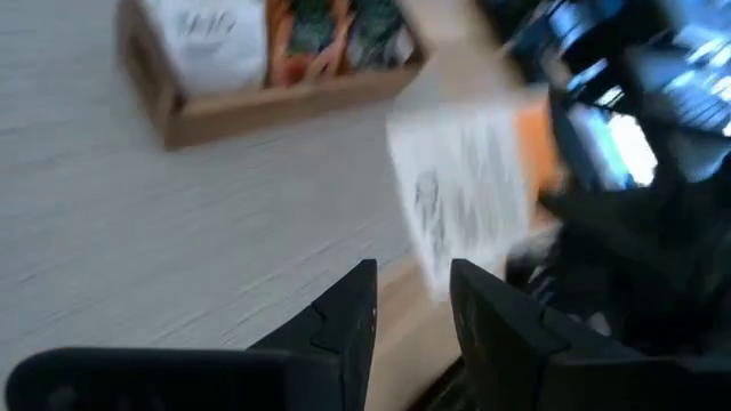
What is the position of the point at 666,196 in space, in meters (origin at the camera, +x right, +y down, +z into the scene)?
(0.157, -0.007, 0.192)

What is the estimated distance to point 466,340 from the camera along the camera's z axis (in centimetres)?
8.9

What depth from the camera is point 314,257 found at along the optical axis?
0.31 meters

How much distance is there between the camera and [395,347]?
0.33 metres

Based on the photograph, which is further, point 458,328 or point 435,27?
point 435,27

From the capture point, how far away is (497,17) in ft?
1.95

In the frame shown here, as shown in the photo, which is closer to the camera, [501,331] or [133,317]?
[501,331]

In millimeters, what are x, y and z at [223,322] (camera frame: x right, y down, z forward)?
(-101, 78, 254)

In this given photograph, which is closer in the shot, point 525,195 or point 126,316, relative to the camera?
point 525,195

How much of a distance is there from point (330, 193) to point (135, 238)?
6.15 inches

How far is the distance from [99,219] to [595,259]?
0.29 meters

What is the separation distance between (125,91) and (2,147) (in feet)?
0.25

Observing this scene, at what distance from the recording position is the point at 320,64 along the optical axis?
30.2 centimetres

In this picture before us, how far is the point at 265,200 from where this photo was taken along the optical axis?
0.30 meters

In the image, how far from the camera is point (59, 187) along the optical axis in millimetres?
221

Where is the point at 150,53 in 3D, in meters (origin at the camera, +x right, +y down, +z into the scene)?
(-0.137, -0.098, 0.229)

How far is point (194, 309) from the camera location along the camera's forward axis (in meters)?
0.25

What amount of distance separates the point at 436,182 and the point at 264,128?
195 millimetres

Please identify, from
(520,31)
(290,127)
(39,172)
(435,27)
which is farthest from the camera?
(520,31)

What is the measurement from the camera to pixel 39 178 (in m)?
0.22

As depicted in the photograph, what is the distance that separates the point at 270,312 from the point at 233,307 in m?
0.03

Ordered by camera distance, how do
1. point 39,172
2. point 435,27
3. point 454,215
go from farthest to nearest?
1. point 435,27
2. point 39,172
3. point 454,215

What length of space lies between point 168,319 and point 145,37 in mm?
178
